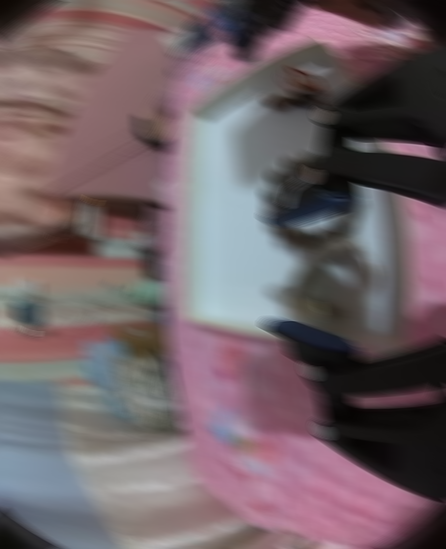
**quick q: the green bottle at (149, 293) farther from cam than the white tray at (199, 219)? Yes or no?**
Yes.

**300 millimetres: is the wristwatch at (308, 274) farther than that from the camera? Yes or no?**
No.

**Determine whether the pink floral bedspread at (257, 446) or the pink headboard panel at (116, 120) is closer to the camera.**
The pink floral bedspread is nearer.

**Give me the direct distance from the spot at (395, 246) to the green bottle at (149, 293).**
Just about 894 millimetres.

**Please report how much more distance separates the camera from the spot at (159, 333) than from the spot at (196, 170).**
About 523 millimetres further away.

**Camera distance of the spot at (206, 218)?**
279 millimetres from the camera.

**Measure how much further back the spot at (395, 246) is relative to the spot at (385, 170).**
82 millimetres, approximately.

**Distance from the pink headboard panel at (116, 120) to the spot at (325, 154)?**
It comes to 1140 millimetres.

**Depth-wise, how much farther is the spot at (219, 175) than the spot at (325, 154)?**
Roughly 200 millimetres.

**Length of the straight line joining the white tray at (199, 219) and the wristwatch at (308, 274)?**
Just about 166 millimetres.

